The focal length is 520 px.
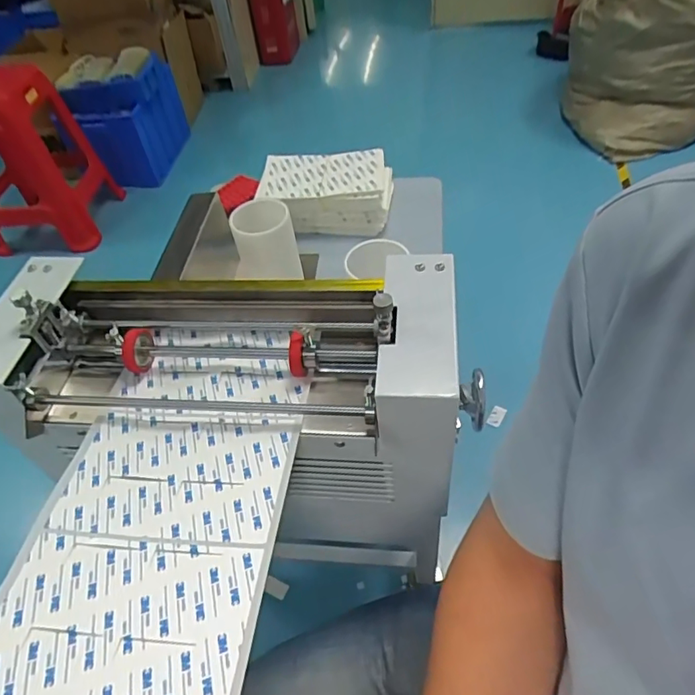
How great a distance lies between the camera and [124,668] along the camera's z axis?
0.38 meters

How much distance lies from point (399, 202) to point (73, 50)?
1702 mm

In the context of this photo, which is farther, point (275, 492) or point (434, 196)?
point (434, 196)

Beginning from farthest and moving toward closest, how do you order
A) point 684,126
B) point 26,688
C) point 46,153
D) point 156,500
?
point 684,126
point 46,153
point 156,500
point 26,688

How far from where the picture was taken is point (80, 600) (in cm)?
41.4

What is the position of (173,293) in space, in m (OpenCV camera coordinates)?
(-0.198, -0.061, 0.598)

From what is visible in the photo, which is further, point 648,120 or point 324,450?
point 648,120

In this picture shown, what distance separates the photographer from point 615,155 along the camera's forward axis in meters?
2.10

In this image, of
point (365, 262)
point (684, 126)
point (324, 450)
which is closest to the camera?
point (324, 450)

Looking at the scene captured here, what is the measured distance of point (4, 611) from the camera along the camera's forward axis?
0.41m

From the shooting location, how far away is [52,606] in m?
0.41

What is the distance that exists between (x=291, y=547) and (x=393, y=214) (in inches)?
27.25

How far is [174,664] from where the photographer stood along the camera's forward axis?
1.222 feet

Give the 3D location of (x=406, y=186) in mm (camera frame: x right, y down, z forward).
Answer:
(121, -329, 1070)

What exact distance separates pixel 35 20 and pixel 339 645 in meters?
2.63

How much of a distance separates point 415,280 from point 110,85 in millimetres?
1646

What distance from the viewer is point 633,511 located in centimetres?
24.8

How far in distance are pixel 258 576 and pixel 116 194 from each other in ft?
6.50

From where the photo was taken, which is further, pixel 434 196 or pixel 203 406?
pixel 434 196

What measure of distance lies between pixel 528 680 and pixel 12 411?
52.2 centimetres

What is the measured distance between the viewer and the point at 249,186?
111.1 cm

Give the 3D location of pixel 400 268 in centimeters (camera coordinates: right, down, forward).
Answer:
(5.5, -8.3, 55.2)

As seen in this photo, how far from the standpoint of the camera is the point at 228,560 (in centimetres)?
42.4
